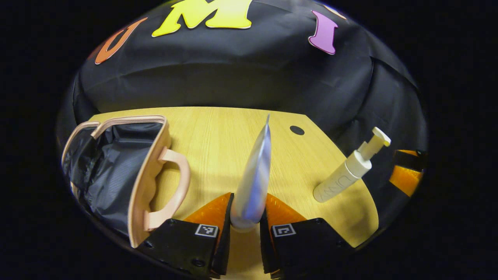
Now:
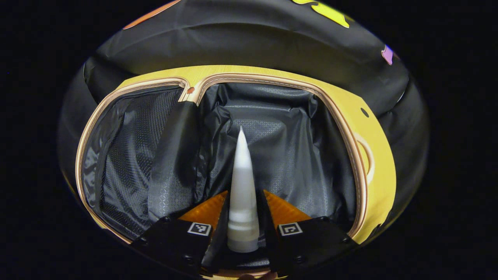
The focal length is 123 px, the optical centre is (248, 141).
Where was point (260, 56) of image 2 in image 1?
[159, 97]
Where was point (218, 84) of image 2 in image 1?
[112, 126]
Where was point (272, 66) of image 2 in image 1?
[171, 105]
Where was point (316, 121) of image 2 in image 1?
hidden
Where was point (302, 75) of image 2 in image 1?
[202, 106]
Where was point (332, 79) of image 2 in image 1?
[239, 103]
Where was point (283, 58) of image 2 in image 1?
[176, 95]
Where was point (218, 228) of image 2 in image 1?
on the gripper
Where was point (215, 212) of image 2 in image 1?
on the gripper
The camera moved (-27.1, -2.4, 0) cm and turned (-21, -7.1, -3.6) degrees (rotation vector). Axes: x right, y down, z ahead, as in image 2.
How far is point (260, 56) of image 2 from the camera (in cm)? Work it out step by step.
Match in image 1: (159, 97)
Lens distortion: too large to triangulate
Depth ≈ 24.8 cm
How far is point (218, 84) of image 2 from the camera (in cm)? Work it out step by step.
Match in image 1: (112, 126)
Lens distortion: too large to triangulate
Depth ≈ 16.8 cm
